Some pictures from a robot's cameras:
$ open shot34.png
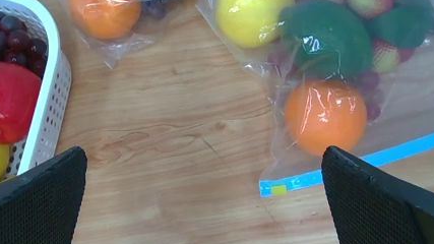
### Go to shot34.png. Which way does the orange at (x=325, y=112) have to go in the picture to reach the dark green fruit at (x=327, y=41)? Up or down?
Up

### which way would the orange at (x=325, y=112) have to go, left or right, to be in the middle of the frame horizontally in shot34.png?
Left

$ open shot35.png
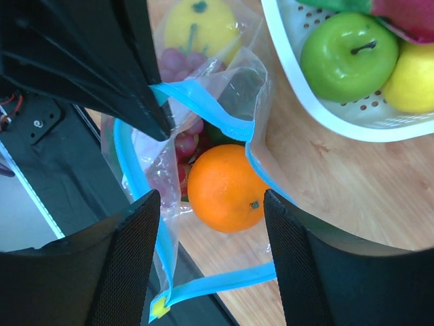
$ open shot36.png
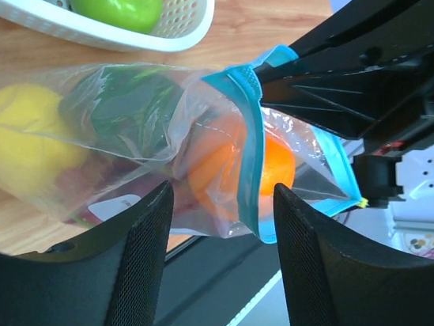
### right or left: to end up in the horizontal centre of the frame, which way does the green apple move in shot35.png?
Left

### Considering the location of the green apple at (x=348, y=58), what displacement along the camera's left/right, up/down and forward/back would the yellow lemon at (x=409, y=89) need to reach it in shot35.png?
5.1 cm to the left, 2.7 cm up, 0.1 cm forward

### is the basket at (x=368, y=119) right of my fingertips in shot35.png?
Yes

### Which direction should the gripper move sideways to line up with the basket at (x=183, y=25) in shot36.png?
Left

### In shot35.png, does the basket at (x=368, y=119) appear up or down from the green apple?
Down

